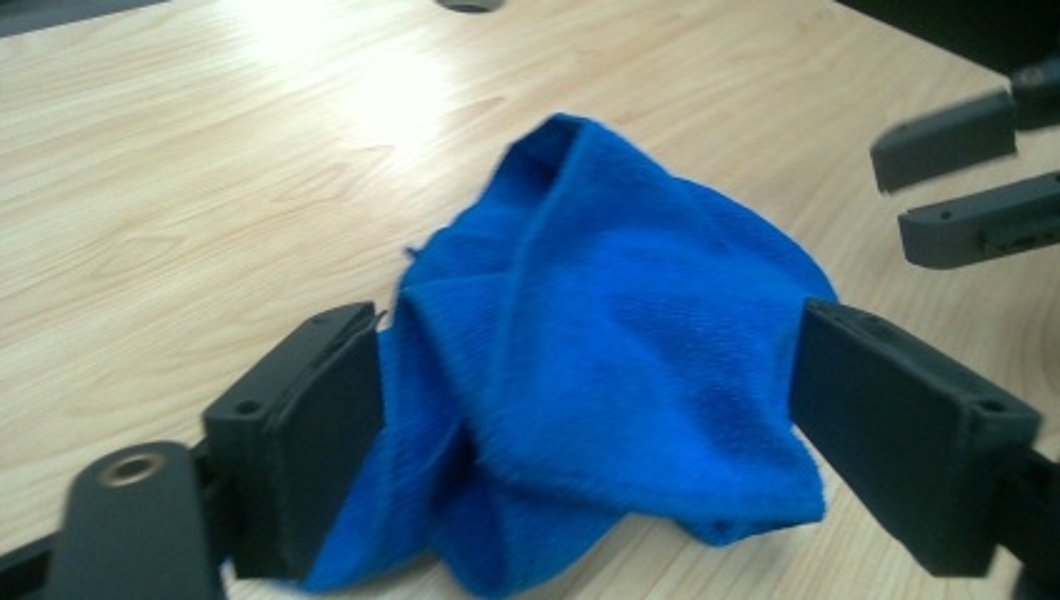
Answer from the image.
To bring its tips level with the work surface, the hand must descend 7.7 cm.
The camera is 16.9 cm above the work surface.
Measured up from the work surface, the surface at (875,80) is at 0.0 cm.
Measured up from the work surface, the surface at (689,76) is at 0.0 cm.
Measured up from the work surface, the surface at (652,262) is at 4.3 cm.
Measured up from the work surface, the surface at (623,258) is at 4.5 cm.
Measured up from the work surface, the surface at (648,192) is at 5.3 cm.
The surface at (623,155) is 6.5 cm above the work surface.
